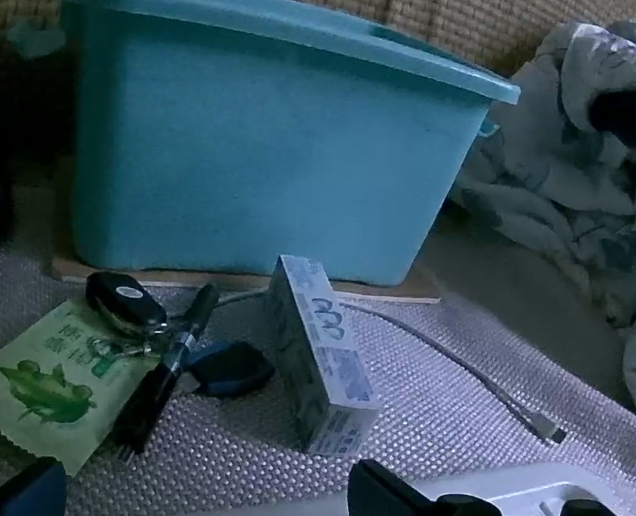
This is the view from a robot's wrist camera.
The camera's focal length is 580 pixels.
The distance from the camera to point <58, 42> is 10.0 in.
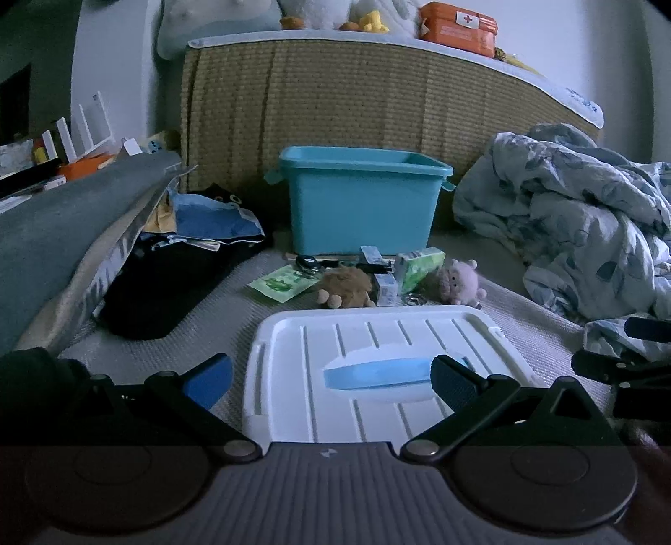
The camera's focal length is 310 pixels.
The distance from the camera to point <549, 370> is 10.6 in.
